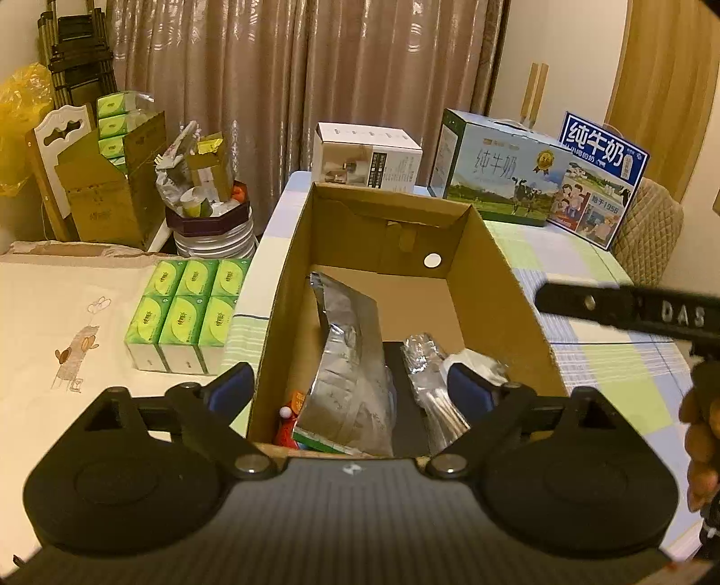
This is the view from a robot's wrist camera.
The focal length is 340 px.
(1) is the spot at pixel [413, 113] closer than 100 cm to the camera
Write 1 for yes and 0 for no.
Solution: 0
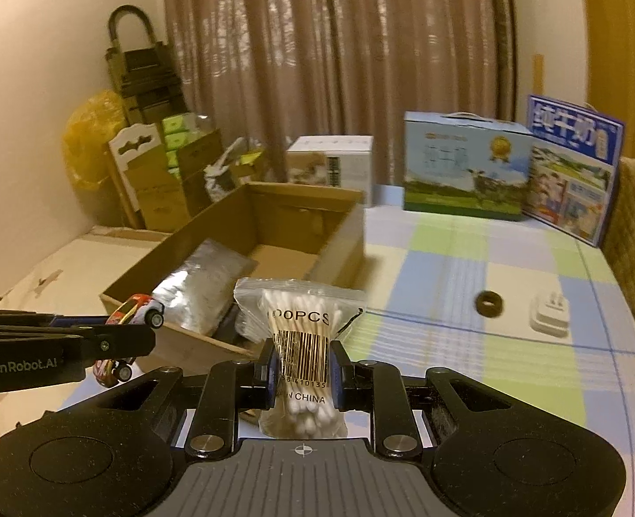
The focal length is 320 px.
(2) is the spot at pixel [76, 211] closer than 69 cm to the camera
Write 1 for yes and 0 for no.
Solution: 0
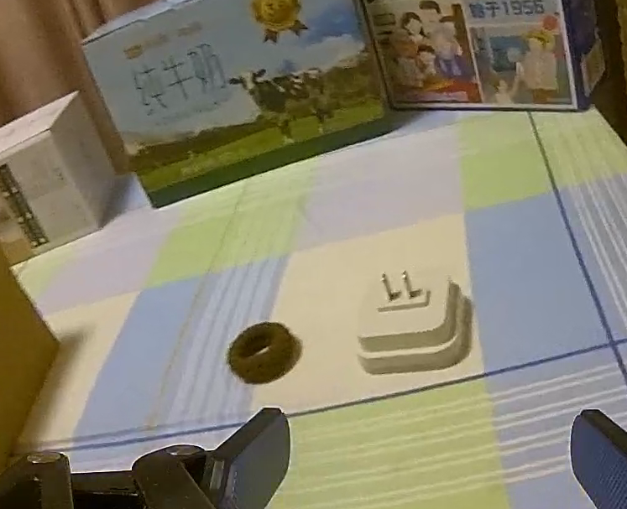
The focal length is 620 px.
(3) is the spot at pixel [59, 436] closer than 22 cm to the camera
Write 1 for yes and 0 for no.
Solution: 0
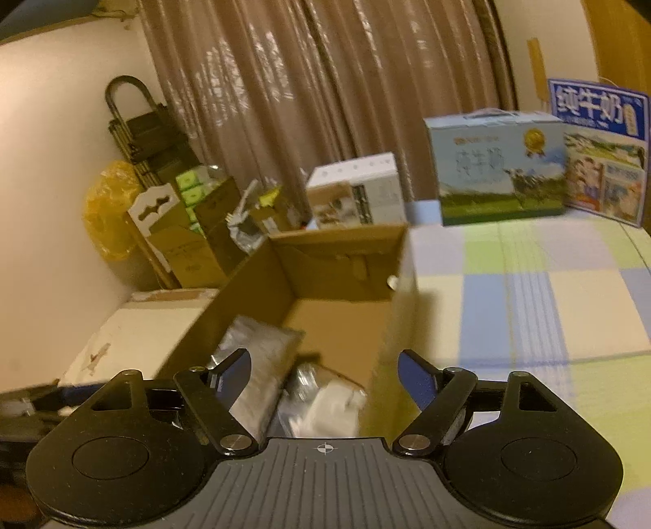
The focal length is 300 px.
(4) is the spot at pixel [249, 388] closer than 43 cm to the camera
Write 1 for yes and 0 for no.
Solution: 1
